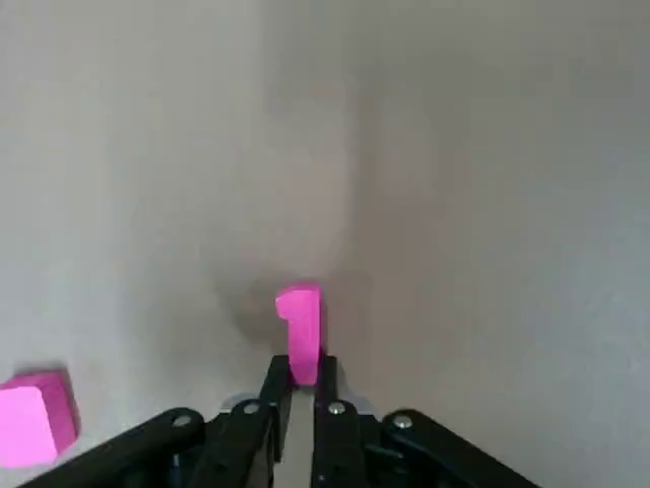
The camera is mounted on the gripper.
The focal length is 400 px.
Pixel 388,307 lies at roughly 15.7 cm from the camera.
The picture puts pixel 204,85 at a depth of 14.6 cm.
Pixel 38,81 appears at a camera distance of 14.7 cm.
In terms of distance to the camera, between pixel 438,21 and pixel 497,446 the larger belongs to pixel 497,446.
